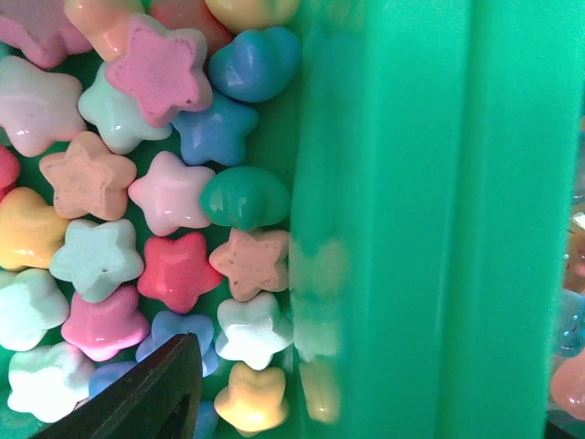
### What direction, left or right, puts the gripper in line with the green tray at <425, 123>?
right

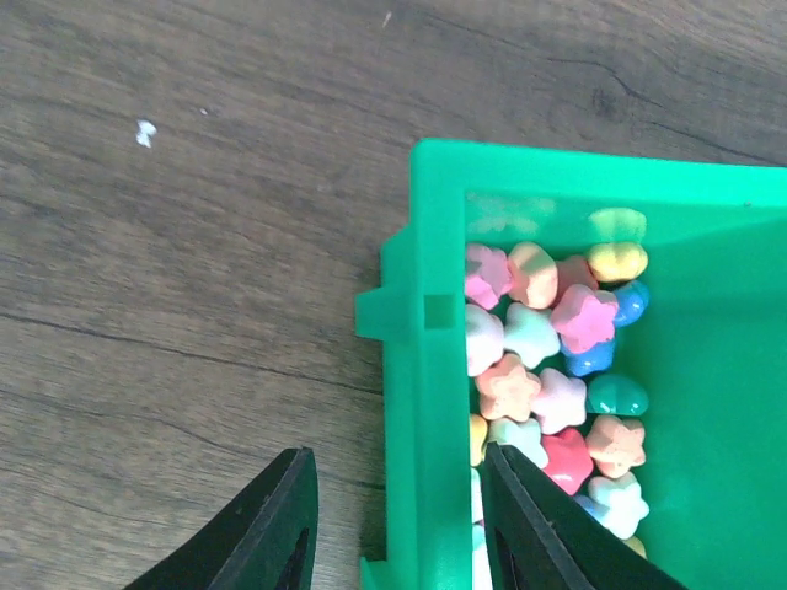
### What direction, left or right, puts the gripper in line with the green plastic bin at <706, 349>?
right

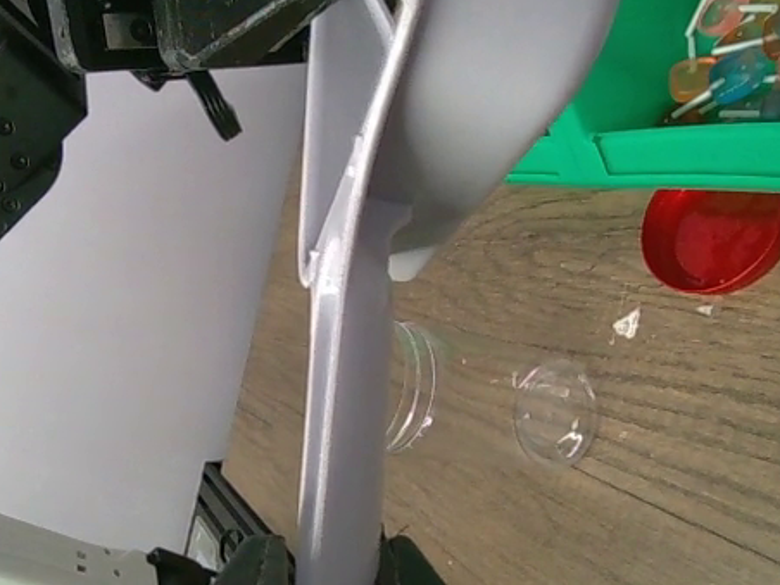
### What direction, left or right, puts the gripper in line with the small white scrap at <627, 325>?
right

